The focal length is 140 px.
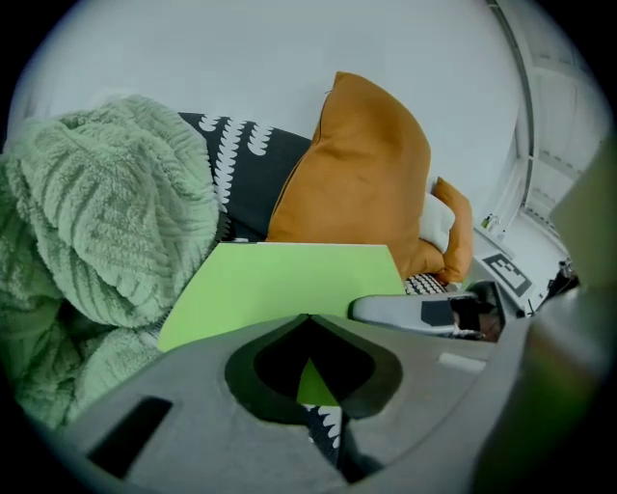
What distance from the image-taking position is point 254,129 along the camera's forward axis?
28.0 centimetres

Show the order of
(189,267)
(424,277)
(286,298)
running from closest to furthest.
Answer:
(286,298) → (189,267) → (424,277)

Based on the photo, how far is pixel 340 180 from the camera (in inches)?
8.75

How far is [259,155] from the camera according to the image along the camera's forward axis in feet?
0.973

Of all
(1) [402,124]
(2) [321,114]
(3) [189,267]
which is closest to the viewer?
(3) [189,267]

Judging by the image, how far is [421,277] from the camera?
508 mm

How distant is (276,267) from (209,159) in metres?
0.309

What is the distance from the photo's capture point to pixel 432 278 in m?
0.529

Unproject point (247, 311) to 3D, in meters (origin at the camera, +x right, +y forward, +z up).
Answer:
(-0.053, 0.114, -0.058)

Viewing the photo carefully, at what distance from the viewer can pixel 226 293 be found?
0.397ft

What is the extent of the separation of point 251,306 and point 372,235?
20.4 cm

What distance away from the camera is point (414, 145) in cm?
24.2

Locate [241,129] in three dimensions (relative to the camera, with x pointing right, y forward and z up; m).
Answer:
(-0.156, 0.270, 0.266)

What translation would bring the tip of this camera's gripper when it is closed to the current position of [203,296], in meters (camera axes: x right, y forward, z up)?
(-0.108, 0.007, 0.003)

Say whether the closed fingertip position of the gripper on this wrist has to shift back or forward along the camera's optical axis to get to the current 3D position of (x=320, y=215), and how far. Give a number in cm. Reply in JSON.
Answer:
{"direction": "forward", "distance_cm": 11.2}

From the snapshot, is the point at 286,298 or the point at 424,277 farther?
the point at 424,277

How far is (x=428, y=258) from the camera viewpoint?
447 mm

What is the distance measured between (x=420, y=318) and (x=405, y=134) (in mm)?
337

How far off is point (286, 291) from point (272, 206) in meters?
0.252

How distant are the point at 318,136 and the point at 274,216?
0.197m

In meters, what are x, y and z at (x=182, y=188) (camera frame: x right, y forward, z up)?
(-0.202, 0.182, 0.089)

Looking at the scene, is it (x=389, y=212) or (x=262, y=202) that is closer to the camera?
(x=389, y=212)

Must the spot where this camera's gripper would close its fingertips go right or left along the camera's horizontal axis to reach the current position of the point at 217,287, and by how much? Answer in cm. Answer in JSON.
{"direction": "left", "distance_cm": 9.6}

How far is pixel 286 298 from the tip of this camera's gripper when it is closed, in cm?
3.1

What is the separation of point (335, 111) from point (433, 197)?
1.639ft

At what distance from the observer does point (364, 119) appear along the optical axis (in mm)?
213

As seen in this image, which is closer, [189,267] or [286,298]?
[286,298]
